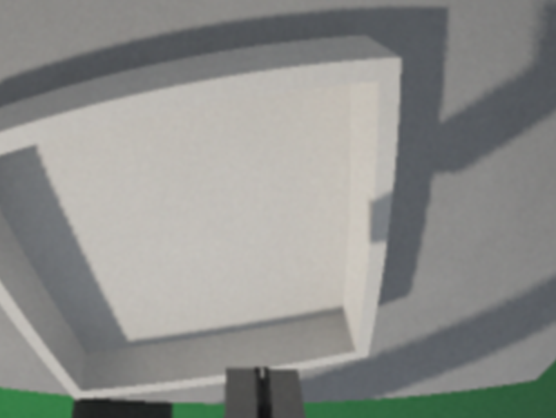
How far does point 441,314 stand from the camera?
0.26 metres

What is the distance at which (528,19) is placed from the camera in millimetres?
151

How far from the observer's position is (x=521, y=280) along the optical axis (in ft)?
0.84

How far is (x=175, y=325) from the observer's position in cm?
21.6

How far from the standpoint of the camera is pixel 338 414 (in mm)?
1697

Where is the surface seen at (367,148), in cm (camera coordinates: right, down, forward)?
(3.3, -2.2, 15.2)

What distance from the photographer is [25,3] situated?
11.5 centimetres

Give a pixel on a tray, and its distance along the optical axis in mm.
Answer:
(184, 213), 176 mm

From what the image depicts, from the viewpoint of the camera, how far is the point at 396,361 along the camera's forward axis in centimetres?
28.4

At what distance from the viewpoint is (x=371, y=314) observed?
195 mm

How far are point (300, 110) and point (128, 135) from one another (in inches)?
2.56

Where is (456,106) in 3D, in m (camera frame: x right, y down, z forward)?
(0.078, -0.045, 0.171)

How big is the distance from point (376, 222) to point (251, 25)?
0.280 feet
